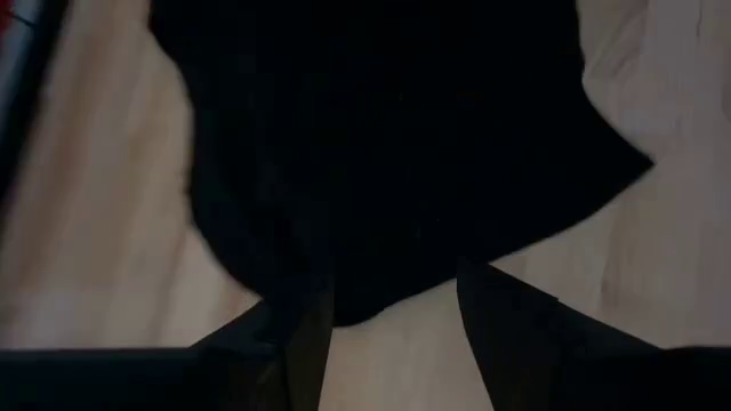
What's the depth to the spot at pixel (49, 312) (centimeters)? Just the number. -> 35.9
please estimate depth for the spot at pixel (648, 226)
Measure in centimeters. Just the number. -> 22.7
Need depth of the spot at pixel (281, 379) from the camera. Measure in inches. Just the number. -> 2.4
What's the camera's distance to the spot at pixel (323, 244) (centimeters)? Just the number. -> 28.7
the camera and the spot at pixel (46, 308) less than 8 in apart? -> No
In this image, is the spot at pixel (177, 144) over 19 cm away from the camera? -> Yes
